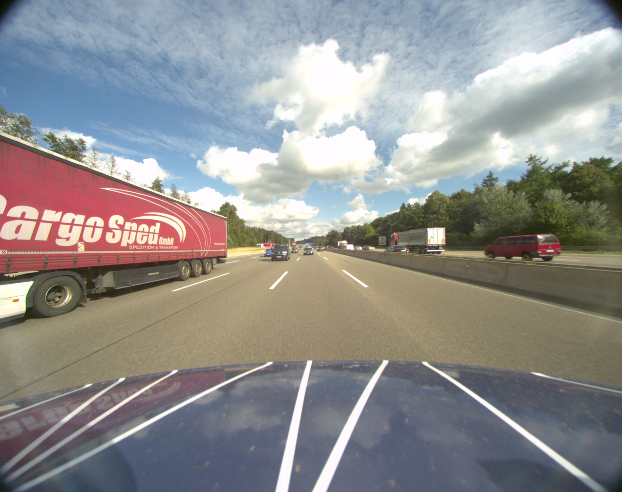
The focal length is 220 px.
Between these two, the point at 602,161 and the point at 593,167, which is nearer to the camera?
the point at 593,167

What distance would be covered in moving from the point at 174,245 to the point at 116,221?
3174mm

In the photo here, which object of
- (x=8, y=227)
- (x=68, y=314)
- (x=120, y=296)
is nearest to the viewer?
(x=8, y=227)

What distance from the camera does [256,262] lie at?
24401 mm

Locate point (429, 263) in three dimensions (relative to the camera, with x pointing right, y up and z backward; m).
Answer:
(6.47, -0.95, -12.26)

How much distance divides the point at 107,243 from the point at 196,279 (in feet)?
19.8

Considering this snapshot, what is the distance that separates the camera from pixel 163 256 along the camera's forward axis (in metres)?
9.51

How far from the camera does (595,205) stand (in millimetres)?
30544

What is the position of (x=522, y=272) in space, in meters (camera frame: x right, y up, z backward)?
(6.47, -0.81, -6.89)

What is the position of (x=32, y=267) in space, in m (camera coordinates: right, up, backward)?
(-6.24, -0.48, -4.99)

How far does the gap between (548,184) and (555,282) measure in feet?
182

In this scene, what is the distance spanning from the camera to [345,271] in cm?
1443

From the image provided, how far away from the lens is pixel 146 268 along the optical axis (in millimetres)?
9302

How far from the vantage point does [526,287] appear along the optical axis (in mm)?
6695

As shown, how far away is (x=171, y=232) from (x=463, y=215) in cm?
7673

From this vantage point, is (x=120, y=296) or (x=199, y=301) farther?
(x=120, y=296)

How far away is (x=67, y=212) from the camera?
19.0ft

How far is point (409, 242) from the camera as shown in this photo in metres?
37.0

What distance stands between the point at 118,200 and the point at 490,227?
53458 mm

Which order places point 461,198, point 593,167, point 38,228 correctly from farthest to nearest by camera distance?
1. point 461,198
2. point 593,167
3. point 38,228

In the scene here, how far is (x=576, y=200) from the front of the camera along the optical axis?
39.0 meters

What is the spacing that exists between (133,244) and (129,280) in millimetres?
1263

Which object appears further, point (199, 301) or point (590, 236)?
point (590, 236)
